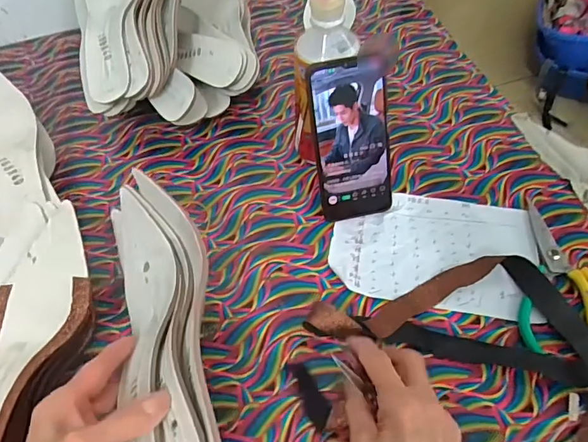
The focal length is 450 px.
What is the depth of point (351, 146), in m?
0.444
